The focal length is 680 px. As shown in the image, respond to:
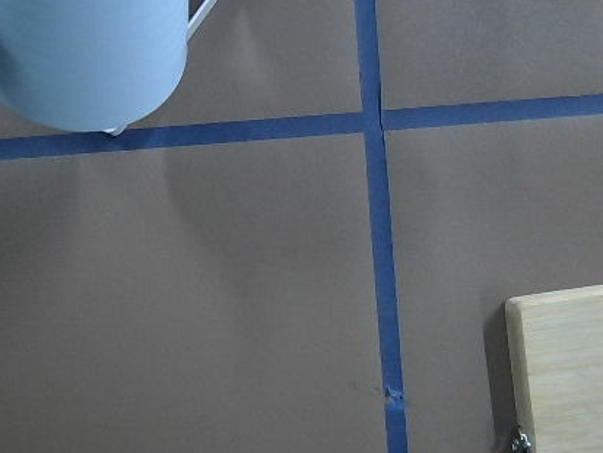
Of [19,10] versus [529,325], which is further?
[529,325]

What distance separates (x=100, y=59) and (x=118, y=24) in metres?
0.014

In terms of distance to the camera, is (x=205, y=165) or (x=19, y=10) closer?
(x=19, y=10)

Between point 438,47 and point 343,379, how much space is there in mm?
167

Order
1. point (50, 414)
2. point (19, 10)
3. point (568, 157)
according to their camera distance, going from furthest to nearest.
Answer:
1. point (568, 157)
2. point (50, 414)
3. point (19, 10)

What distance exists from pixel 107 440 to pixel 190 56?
188mm

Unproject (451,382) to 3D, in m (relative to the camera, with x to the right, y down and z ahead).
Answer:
(0.073, 0.076, 0.334)

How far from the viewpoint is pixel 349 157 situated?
1.081 feet

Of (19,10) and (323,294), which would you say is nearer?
(19,10)

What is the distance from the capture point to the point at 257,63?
325 mm

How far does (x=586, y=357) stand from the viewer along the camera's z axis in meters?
0.326

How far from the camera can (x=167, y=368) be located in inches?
12.67

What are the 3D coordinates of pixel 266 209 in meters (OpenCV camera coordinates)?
(-0.017, -0.008, 0.326)

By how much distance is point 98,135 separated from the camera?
0.318m

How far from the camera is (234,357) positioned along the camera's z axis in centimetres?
32.5

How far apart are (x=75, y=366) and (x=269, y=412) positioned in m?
0.096

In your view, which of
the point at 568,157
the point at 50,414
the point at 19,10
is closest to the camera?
the point at 19,10

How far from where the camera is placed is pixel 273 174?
1.070 feet

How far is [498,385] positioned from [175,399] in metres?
0.157

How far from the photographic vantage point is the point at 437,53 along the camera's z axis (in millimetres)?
333

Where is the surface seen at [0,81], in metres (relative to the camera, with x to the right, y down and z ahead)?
(-0.095, -0.046, 0.211)

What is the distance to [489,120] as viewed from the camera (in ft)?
1.101
